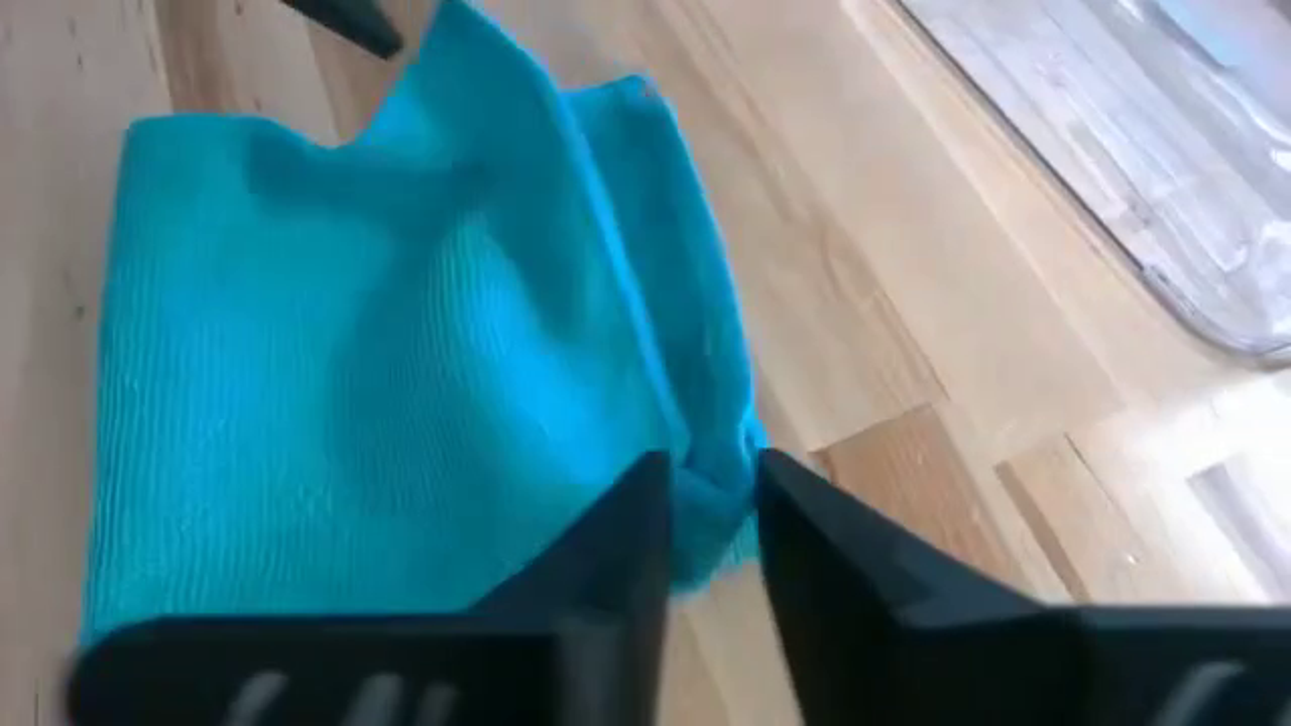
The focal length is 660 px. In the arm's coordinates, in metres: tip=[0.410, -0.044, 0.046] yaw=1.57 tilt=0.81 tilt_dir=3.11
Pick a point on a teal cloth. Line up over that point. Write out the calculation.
Teal cloth: pixel (424, 315)
Where the gripper would land: (692, 532)
Offset right in the picture ~ -0.066 m
Offset up in the picture ~ 0.053 m
Picture right, in the arm's axes = (cos(yaw), sin(yaw)) = (cos(1.57), sin(1.57)) = (0.001, 1.000)
Picture up, in the arm's axes = (-sin(yaw), cos(yaw)) = (-1.000, 0.001)
Move = offset right * picture right + offset up * picture up = -0.066 * (0.001, 1.000) + 0.053 * (-1.000, 0.001) = (-0.053, -0.066) m
Goal = tip + move = (0.410, -0.044) + (-0.053, -0.066) = (0.357, -0.110) m
Length of the move = sqrt((-0.053)**2 + (-0.066)**2) = 0.085 m
Already lined up (within 0.02 m)? 0.085 >= 0.02, so no
